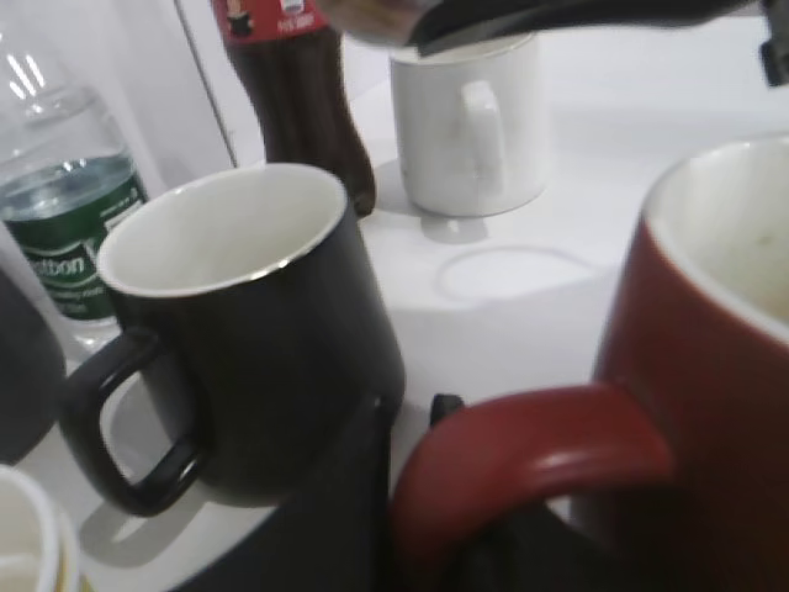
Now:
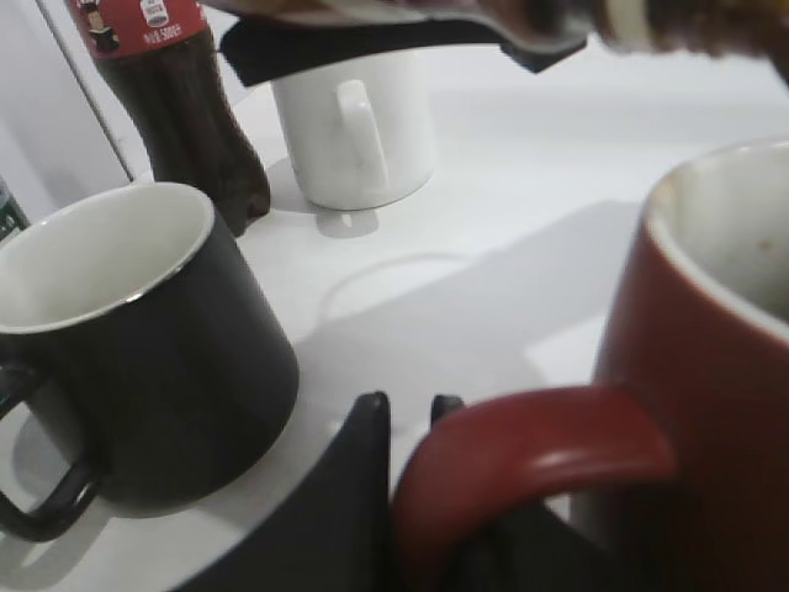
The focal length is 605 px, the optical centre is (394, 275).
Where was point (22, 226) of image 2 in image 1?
[144, 199]
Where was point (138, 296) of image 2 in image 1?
[263, 274]
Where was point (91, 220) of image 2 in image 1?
[216, 197]
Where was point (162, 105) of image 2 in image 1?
[284, 94]
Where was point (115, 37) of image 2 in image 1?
[250, 22]
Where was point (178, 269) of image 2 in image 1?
[306, 251]
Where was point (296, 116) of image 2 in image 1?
[414, 115]
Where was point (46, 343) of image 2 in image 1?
[172, 311]
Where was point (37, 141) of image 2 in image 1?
[157, 125]
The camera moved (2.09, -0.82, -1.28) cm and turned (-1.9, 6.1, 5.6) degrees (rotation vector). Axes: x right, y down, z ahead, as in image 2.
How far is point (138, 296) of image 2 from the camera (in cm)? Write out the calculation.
Same point in image 1: (263, 274)
Lens distortion: small
Corrected for the turn = (263, 274) rotated by (1.9, -6.1, -5.6) degrees = (193, 270)
Shift in x = 193 - 138 = 55 px
Pixels from centre = 193 - 394 = -201 px
Depth = (focal length * move right - pixels from centre * move ahead) / shift = (605 * 2.09 - (-201) * (-1.28)) / 55 = (1264.45 - 257.28) / 55 = 1007.17 / 55 = 18.3 cm
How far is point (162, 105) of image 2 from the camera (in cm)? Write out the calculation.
Same point in image 1: (284, 94)
Lens distortion: small
Corrected for the turn = (284, 94) rotated by (1.9, -6.1, -5.6) degrees = (195, 82)
Shift in x = 195 - 162 = 33 px
Pixels from centre = 195 - 394 = -199 px
Depth = (focal length * move right - pixels from centre * move ahead) / shift = (605 * 2.09 - (-199) * (-1.28)) / 33 = (1264.45 - 254.72) / 33 = 1009.73 / 33 = 30.6 cm
